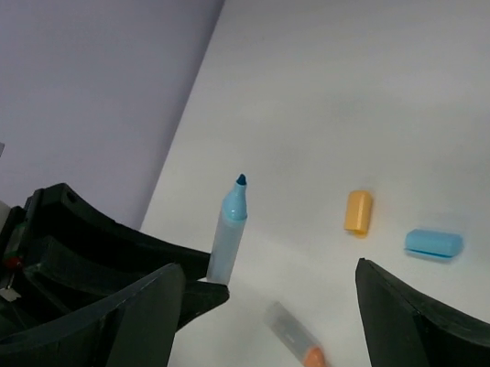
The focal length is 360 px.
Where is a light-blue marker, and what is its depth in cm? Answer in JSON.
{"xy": [234, 208], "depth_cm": 21.0}
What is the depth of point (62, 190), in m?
0.206
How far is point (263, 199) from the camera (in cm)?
47.1
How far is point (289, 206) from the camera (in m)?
0.434
